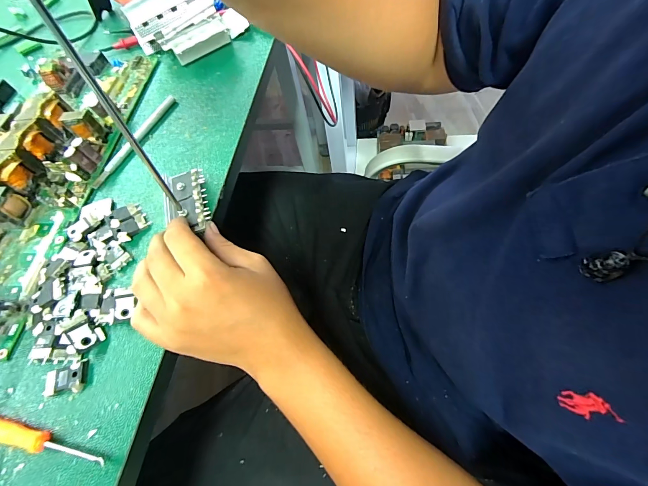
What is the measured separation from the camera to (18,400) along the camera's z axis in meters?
0.225

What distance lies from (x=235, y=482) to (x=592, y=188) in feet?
1.411

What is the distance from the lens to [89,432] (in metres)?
0.207

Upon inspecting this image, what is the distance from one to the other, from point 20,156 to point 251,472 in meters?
0.406

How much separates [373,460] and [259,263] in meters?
0.159

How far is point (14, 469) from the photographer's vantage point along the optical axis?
204mm

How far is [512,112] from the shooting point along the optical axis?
0.229 m

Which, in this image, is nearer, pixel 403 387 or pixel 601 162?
pixel 601 162

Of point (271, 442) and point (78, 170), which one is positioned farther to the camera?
point (271, 442)

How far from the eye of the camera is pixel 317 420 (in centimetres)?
21.7

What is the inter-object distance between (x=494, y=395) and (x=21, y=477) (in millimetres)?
331

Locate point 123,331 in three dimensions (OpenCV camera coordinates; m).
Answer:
(-0.150, 0.066, 0.238)

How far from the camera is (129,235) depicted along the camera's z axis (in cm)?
27.6

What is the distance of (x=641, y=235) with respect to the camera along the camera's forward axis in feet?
0.466

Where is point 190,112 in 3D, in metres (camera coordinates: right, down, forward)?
(-0.149, -0.146, 0.354)

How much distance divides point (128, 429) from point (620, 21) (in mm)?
353

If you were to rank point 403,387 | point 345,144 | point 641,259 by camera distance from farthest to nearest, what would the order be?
point 345,144
point 403,387
point 641,259

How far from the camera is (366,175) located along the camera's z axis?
1.805 ft

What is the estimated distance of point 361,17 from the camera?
0.222 metres

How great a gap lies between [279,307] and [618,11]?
24.7 cm

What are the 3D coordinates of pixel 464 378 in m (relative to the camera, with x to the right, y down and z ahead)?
(0.124, 0.119, 0.279)

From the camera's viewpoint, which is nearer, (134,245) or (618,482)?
(618,482)

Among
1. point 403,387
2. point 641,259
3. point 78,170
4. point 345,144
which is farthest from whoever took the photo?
point 345,144
